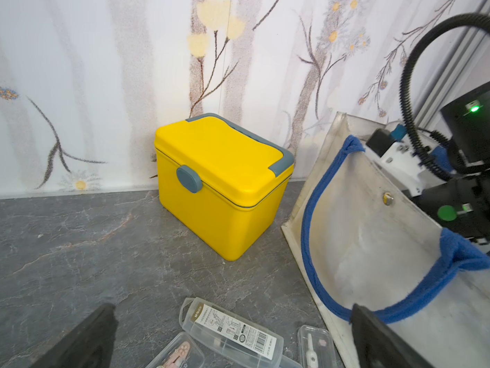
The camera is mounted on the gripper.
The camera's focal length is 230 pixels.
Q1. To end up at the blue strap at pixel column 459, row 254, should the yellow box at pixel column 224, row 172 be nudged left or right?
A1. right

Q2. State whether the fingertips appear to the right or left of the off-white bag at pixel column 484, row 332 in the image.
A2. left

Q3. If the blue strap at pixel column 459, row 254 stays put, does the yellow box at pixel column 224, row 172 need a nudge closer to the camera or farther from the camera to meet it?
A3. closer

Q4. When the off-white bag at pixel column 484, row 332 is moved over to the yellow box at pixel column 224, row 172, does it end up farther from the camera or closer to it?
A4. farther

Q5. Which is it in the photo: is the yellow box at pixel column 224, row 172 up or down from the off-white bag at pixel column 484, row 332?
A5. up

